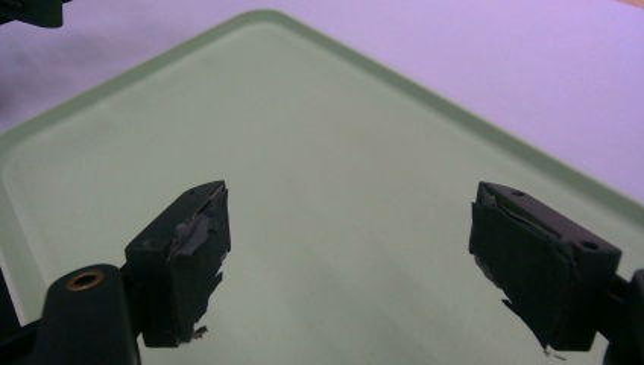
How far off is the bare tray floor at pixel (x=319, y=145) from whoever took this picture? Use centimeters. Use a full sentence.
The bare tray floor at pixel (x=319, y=145) appears at a camera distance of 22.5 centimeters.
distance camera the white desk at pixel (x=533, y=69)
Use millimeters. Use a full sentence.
From where the picture was taken, the white desk at pixel (x=533, y=69) is about 259 millimeters away.
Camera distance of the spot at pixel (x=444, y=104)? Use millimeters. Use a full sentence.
In camera coordinates, the spot at pixel (x=444, y=104) has a depth of 229 millimeters.
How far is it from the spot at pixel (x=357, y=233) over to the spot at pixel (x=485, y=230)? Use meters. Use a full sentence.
distance from the spot at pixel (x=357, y=233) to the spot at pixel (x=485, y=230) is roughly 0.102 meters
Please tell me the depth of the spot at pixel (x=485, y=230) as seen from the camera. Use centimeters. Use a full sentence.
The z-distance from the camera to the spot at pixel (x=485, y=230) is 8.9 centimeters.
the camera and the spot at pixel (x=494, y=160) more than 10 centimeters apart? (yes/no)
Yes
